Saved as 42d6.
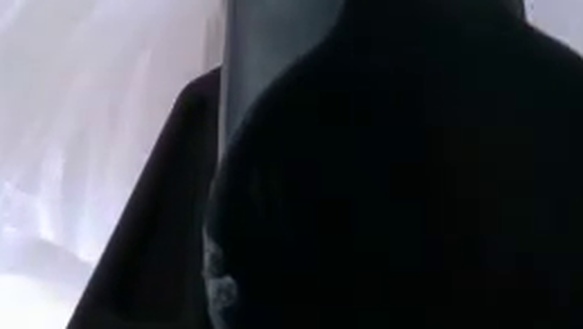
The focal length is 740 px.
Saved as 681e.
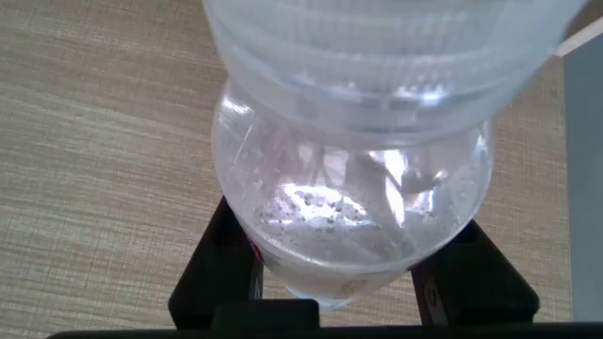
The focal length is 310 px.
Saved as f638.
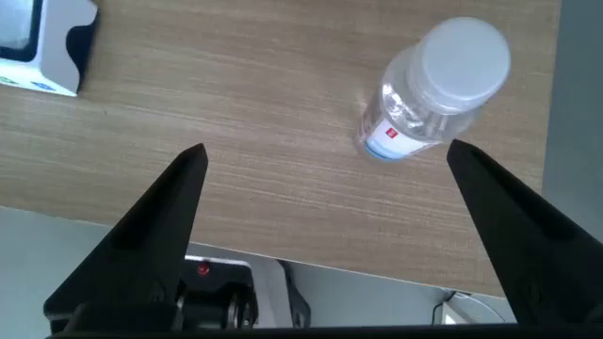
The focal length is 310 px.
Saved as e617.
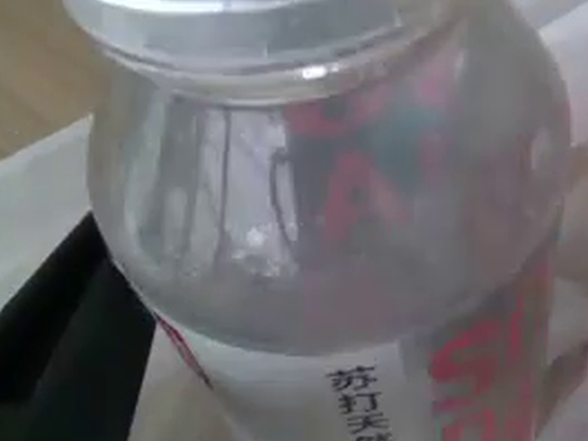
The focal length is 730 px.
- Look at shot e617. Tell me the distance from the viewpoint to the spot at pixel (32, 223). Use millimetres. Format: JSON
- {"answer_mm": 217}
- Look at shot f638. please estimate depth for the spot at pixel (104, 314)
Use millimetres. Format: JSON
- {"answer_mm": 58}
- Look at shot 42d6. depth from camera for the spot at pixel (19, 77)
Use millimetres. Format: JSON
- {"answer_mm": 225}
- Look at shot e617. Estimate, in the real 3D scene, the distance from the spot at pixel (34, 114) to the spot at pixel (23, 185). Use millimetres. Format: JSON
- {"answer_mm": 141}
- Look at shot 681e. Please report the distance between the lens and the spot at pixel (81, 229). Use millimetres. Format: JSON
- {"answer_mm": 195}
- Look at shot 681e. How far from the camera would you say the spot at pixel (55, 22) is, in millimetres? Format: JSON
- {"answer_mm": 225}
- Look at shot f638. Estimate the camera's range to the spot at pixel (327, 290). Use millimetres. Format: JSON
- {"answer_mm": 1039}
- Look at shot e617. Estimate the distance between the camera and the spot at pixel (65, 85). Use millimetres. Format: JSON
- {"answer_mm": 360}
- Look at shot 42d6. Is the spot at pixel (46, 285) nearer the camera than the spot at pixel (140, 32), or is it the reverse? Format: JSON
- {"answer": "spot at pixel (46, 285)"}
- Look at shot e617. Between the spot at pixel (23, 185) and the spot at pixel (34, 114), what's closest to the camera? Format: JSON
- {"answer": "spot at pixel (23, 185)"}
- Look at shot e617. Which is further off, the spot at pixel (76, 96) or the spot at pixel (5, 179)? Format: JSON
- {"answer": "spot at pixel (76, 96)"}
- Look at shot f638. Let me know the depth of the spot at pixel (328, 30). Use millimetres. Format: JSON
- {"answer_mm": 346}
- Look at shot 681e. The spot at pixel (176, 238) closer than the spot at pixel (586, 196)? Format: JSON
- {"answer": true}
